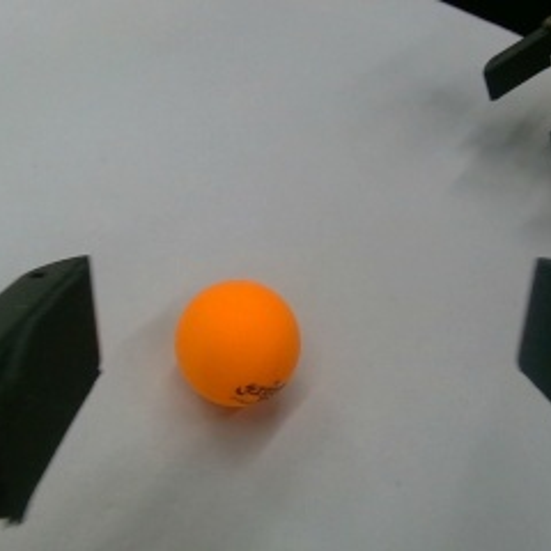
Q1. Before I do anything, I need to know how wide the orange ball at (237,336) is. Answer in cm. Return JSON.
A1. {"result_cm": 3.8}

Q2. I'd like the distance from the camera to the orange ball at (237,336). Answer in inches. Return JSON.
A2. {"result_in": 5.7}

